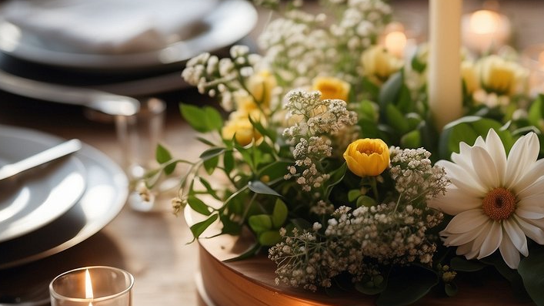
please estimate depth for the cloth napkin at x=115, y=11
About 1596 mm.
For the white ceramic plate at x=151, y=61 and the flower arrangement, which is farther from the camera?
The white ceramic plate, it's more distant.
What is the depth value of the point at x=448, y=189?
Maybe 1023 mm.
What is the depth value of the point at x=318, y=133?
It's 1044 mm away.
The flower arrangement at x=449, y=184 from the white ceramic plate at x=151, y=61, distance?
Somewhere around 546 mm.
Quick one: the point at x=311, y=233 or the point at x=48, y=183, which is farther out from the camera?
The point at x=48, y=183.
